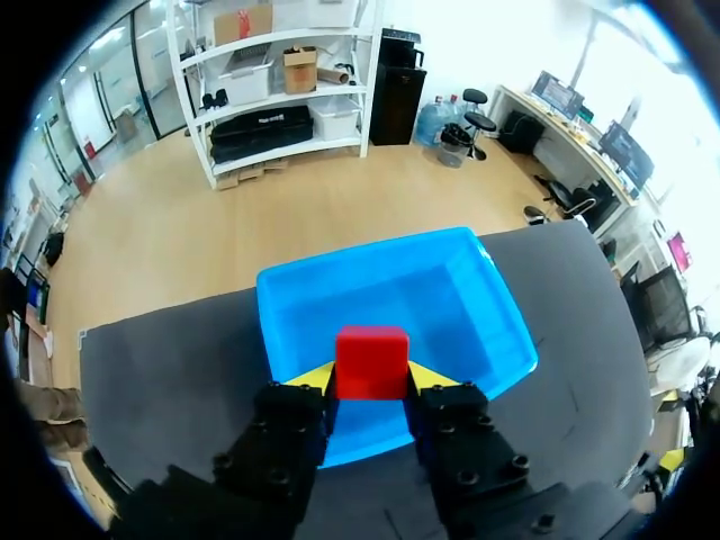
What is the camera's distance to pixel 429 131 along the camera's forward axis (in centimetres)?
164.1

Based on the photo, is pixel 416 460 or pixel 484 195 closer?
pixel 416 460

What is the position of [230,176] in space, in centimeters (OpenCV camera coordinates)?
(-95.6, -67.6, 130.5)

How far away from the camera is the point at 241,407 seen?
0.629ft

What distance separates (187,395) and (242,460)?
232 millimetres

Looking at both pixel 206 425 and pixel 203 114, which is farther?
pixel 203 114

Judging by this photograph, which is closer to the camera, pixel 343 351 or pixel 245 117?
pixel 343 351

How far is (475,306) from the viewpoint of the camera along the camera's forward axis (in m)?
0.255

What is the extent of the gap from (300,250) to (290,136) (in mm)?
805

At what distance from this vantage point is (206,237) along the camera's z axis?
111.3 centimetres

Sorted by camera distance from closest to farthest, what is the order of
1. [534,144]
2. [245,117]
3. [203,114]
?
[203,114], [245,117], [534,144]

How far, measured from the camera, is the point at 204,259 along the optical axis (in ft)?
3.438

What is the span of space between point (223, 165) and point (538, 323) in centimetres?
170.8

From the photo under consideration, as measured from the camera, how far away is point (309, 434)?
6.5cm

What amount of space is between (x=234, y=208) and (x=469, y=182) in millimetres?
1648

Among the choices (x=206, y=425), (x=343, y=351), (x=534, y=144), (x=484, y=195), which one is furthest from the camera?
(x=534, y=144)

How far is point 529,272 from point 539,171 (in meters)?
2.612

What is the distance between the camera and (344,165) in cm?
149.8

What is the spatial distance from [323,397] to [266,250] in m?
1.165

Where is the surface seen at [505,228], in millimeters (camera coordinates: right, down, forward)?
(922, -317, 1410)

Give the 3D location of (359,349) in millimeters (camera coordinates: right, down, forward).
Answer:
(-5, 34, 105)

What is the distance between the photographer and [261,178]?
4.506 ft

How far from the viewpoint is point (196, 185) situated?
4.289ft
